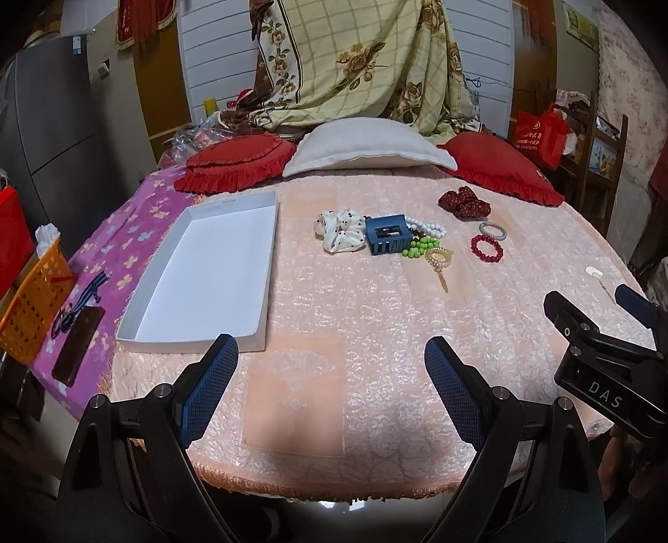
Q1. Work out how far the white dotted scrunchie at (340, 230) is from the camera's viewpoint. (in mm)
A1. 394 mm

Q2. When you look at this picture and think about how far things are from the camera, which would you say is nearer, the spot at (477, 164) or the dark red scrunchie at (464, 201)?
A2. The dark red scrunchie at (464, 201)

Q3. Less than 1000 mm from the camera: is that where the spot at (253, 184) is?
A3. Yes

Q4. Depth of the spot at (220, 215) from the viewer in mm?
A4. 504 mm

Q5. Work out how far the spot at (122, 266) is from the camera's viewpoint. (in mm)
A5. 411 mm

